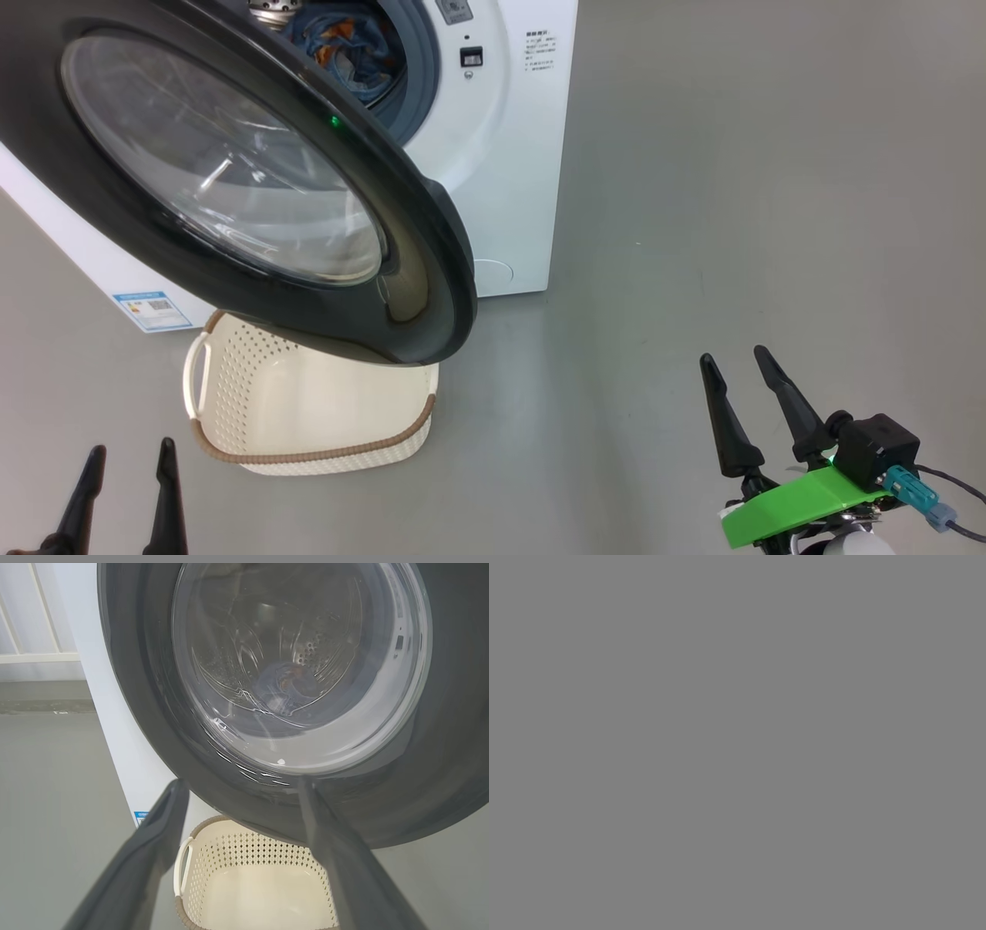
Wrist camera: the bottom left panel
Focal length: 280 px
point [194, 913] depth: 0.448 m
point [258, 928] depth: 0.478 m
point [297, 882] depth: 0.546 m
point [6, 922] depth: 0.479 m
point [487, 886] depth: 0.515 m
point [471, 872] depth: 0.541 m
